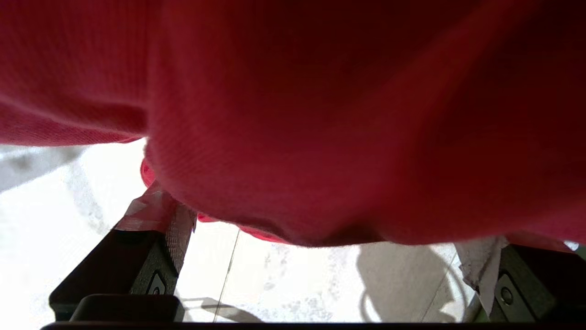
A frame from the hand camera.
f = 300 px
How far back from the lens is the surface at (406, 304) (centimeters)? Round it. 46 cm
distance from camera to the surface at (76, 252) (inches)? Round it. 13 in
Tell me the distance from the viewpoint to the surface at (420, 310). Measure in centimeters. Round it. 47 cm
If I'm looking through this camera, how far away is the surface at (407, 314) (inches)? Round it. 18 in
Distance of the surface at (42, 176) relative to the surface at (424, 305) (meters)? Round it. 0.54 m
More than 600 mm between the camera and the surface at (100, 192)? no
